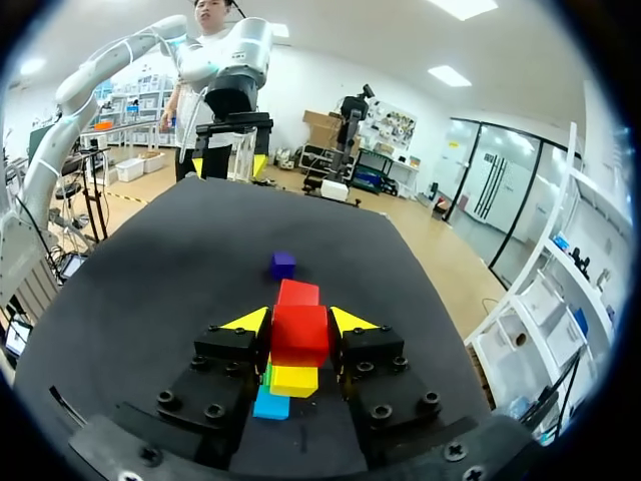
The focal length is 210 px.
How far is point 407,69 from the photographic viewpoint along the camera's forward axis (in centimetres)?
277.0

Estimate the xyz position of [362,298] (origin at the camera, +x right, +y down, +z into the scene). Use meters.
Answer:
(0.091, 0.106, 0.331)

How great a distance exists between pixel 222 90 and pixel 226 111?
5.7cm

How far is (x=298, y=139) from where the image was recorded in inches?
150.28

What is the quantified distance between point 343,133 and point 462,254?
244.6 cm

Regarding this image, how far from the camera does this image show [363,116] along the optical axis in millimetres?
2079

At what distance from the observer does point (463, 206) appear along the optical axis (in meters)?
3.297

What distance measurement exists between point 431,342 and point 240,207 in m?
0.487

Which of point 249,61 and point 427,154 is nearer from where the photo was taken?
point 249,61

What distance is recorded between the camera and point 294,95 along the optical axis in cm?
339.5

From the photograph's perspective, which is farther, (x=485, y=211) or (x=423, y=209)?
(x=423, y=209)

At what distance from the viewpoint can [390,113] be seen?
3.537 m

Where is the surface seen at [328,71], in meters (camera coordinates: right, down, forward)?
(0.397, -3.091, 3.152)

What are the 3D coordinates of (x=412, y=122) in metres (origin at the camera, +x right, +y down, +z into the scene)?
(2.187, -2.319, 3.583)

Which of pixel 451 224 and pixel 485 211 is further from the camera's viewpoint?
pixel 451 224

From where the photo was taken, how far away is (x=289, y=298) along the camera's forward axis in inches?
5.74

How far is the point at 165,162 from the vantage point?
9.293ft

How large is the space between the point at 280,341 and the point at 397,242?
521 mm

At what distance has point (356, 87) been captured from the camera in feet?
10.847

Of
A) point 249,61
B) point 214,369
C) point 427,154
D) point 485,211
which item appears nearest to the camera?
point 214,369

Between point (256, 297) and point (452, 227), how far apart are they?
4342mm

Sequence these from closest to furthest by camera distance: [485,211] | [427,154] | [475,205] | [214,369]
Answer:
[214,369], [485,211], [475,205], [427,154]

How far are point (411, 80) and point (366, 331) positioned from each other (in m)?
4.806
